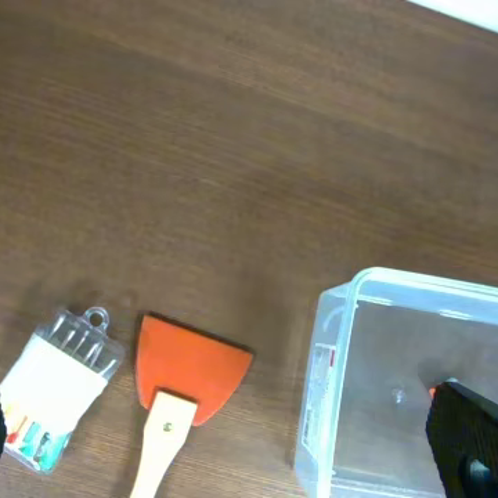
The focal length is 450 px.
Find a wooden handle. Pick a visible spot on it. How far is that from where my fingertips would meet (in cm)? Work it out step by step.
Where the fingertips would meet: at (215, 409), depth ≈ 9.5 cm
Wooden handle: at (170, 417), depth ≈ 35.5 cm
Ahead = object depth − fingertip depth = 35.5 − 9.5 = 26.0 cm
Right of the fingertips ≈ -3.8 cm
Down from the fingertips ≈ 9.8 cm
Straight-line distance = √(ahead² + right² + down²) = √(26.0² + (-3.8)² + 9.8²) = 28.0 cm
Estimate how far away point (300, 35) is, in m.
0.438
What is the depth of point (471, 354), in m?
0.410
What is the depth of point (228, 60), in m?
0.425
